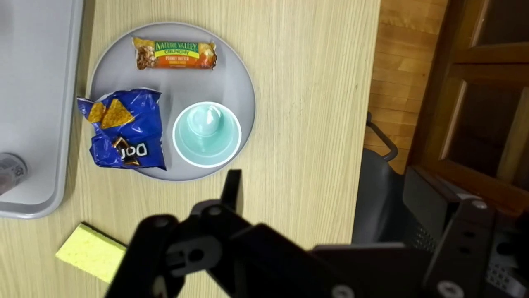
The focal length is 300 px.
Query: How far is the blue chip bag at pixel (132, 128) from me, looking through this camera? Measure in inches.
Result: 18 inches
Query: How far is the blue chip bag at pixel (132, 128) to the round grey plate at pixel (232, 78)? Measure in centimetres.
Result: 18 centimetres
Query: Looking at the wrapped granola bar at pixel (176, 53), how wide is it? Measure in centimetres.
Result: 4 centimetres
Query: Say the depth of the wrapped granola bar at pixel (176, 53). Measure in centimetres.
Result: 46 centimetres
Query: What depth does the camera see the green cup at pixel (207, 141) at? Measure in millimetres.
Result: 516 millimetres
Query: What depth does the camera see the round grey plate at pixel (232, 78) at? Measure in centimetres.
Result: 51 centimetres
